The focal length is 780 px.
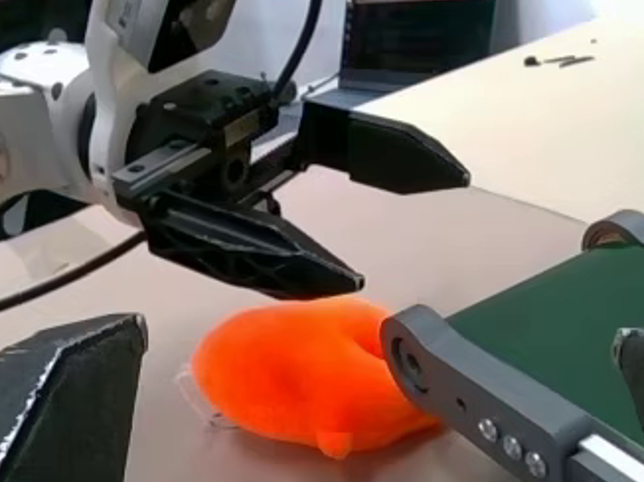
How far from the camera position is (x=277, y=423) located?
0.31m

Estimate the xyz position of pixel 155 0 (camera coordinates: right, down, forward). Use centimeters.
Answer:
(-5.1, -7.3, 24.5)

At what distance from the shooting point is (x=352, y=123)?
1.029 feet

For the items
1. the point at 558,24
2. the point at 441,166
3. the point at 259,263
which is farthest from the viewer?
the point at 558,24

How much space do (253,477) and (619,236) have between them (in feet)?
0.58

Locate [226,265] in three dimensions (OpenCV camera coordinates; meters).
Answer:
(-0.032, 0.008, 0.259)

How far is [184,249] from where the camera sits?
0.26 meters

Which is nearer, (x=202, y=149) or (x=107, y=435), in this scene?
(x=107, y=435)

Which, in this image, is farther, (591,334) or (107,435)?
(591,334)

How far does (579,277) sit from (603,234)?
1.46 inches

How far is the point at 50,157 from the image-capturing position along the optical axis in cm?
31.8

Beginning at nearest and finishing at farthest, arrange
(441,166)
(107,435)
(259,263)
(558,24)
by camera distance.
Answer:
1. (107,435)
2. (259,263)
3. (441,166)
4. (558,24)

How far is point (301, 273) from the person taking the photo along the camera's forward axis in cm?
25.1

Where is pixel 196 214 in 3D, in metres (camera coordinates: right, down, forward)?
(-0.041, -0.009, 0.258)

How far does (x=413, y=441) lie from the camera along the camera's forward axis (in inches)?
12.23

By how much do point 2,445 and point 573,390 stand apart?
0.20m

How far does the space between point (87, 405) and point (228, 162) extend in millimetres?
209

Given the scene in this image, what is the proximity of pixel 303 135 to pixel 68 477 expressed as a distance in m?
0.25

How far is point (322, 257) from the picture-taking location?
243 millimetres

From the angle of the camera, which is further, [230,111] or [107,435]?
[230,111]

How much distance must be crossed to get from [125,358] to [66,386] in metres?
0.02

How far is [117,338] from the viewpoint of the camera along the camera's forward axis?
9.2cm

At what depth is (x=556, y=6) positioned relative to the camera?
3.075ft
